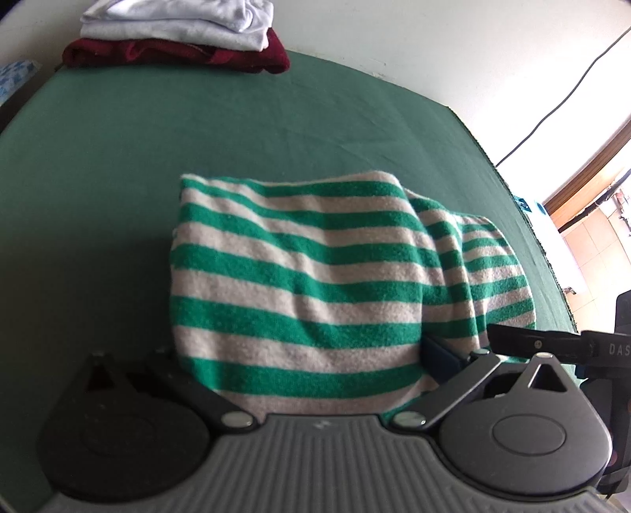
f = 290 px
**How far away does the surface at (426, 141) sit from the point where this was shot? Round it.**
42 centimeters.

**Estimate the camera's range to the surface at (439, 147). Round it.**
43 centimeters.

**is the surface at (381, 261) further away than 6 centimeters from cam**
Yep.

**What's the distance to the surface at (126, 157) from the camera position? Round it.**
18 centimeters.

